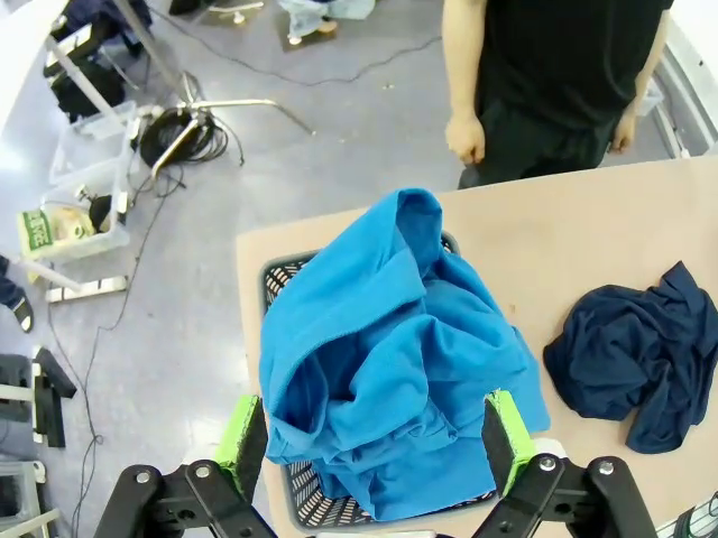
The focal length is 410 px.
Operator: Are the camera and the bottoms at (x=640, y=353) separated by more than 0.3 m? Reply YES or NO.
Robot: YES
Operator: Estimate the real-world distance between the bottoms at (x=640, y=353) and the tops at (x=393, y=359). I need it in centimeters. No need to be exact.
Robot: Close to 39 cm.
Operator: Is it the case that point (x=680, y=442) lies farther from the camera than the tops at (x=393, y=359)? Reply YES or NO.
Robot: YES
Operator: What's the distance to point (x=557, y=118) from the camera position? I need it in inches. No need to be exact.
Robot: Approximately 25 in.
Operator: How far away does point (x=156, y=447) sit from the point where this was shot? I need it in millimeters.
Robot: The camera is 1329 mm from point (x=156, y=447).
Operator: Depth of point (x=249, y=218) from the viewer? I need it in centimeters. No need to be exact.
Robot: I'd say 157 cm.
